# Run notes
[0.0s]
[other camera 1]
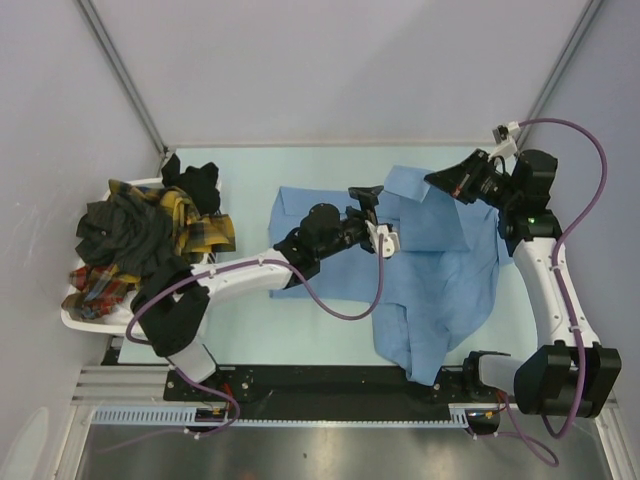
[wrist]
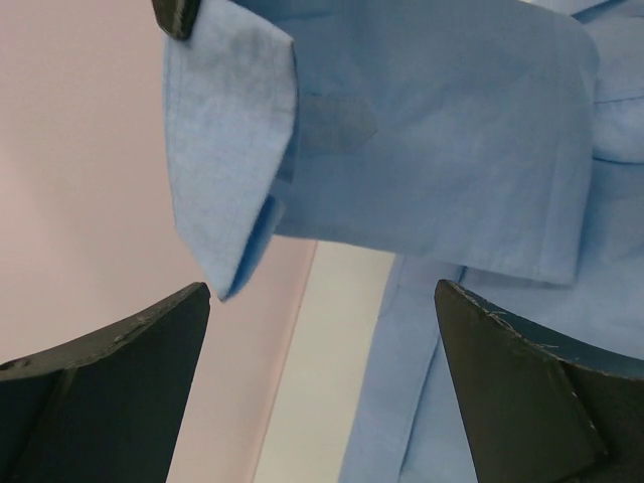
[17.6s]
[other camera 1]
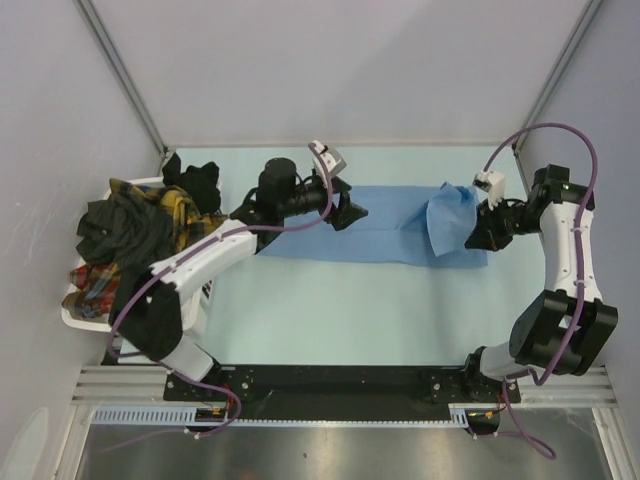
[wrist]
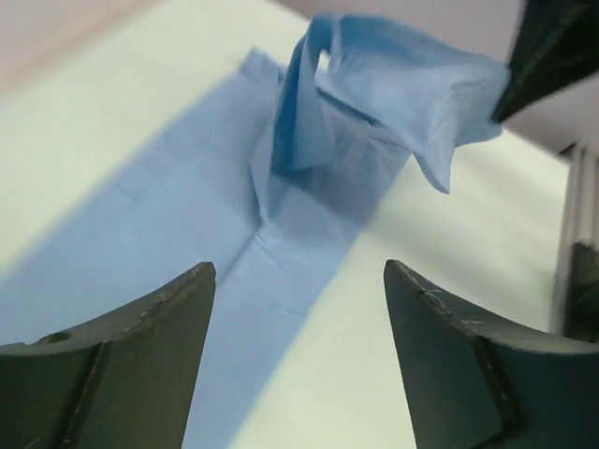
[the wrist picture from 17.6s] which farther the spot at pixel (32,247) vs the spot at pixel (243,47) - the spot at pixel (243,47)
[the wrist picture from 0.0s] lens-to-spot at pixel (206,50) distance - 5 in
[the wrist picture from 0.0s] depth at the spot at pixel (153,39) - 20 in
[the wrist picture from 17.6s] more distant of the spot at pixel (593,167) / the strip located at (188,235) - the spot at pixel (593,167)
